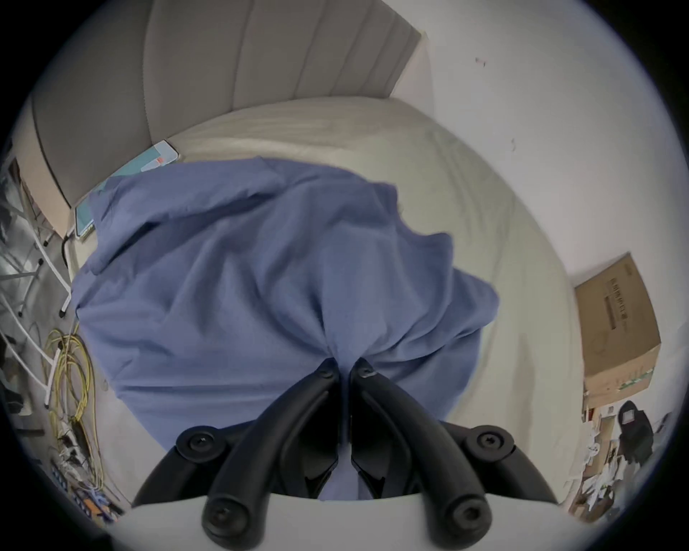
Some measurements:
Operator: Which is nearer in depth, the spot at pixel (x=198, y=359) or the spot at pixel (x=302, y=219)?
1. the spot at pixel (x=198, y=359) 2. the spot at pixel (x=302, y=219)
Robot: 1
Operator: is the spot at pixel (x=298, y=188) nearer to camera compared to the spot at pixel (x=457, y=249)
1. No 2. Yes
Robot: 2
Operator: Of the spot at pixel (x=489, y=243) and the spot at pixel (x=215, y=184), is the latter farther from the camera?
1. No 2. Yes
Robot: 1
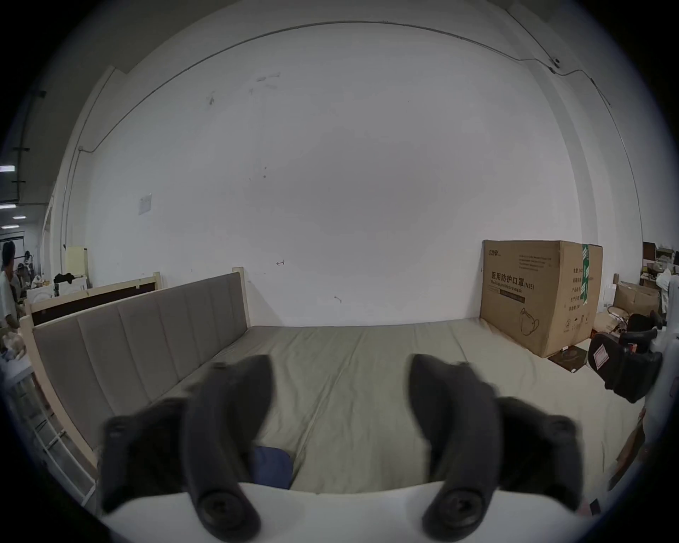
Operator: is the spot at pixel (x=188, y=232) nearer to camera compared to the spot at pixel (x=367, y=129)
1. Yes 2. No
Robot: 2
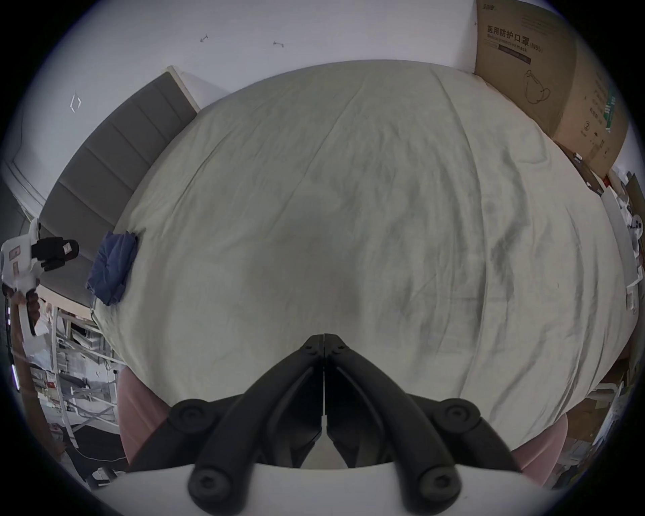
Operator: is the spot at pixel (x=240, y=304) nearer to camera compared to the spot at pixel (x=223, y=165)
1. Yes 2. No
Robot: 1
